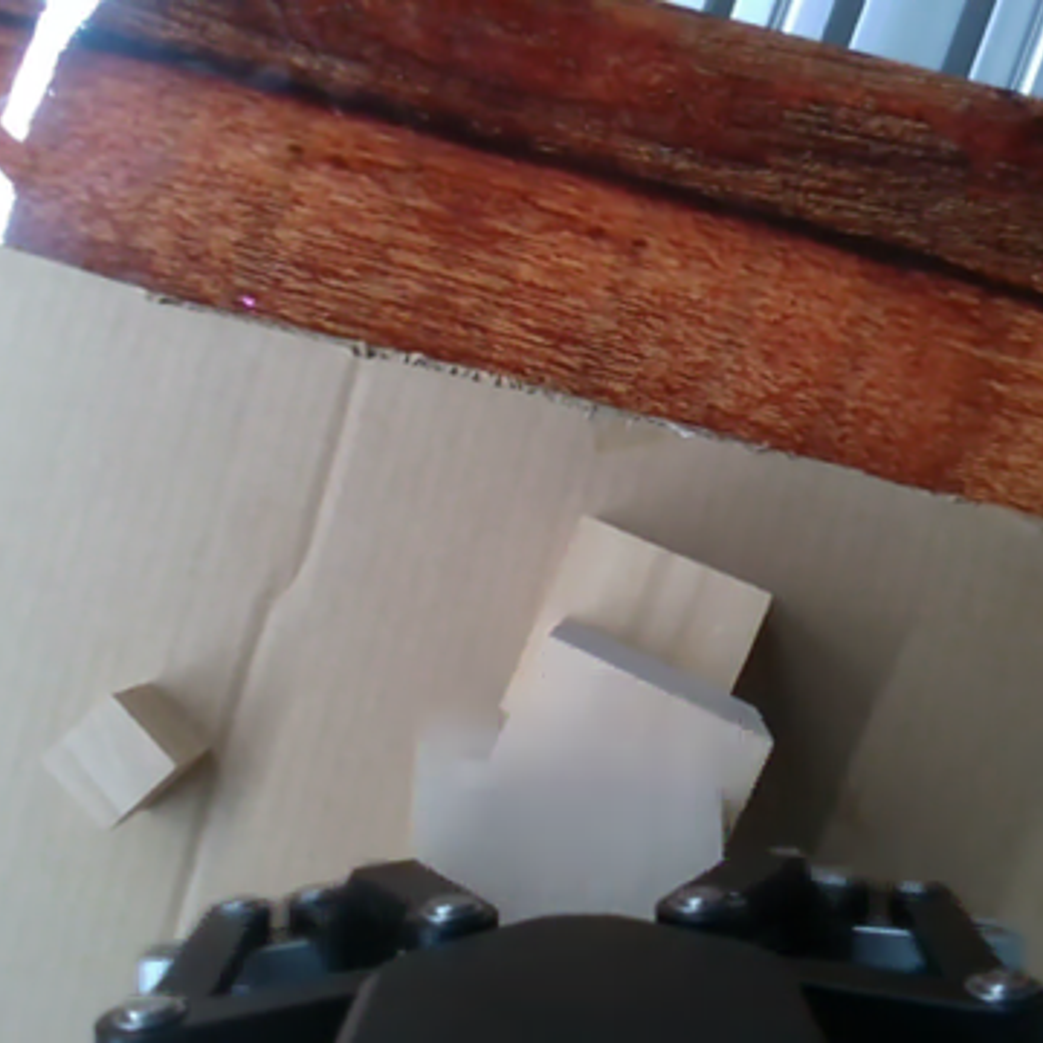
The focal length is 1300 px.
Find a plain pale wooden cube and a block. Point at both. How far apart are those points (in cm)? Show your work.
Plain pale wooden cube: pixel (131, 748), depth: about 40.2 cm
Block: pixel (664, 604), depth: about 36.5 cm
Gap across the image: about 16.8 cm
Depth gap = 40.2 - 36.5 = 3.7 cm
Straight-line distance = sqrt(gap across the image^2 + depth gap^2) = sqrt(16.8^2 + 3.7^2) = 17.2 cm
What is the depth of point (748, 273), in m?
0.432
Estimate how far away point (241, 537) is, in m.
0.433
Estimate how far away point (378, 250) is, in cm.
43.8
